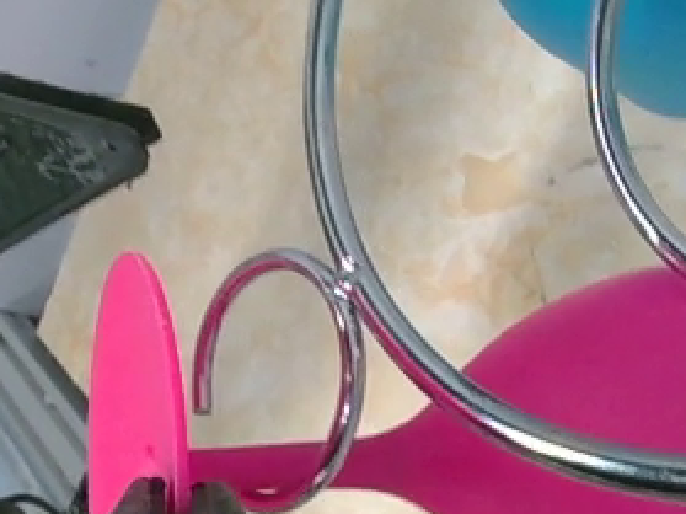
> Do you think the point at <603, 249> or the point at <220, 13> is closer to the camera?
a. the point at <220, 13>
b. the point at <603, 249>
b
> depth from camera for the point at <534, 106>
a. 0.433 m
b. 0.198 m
a
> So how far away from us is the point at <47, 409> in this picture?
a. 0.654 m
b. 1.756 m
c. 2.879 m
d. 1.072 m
a
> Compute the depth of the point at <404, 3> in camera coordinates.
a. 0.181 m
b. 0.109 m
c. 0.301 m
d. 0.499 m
d
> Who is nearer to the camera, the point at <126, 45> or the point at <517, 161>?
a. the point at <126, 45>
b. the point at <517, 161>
b
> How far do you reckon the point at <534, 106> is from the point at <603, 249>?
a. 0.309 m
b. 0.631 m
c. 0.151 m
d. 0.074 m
d
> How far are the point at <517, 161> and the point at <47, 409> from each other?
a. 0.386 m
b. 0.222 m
a
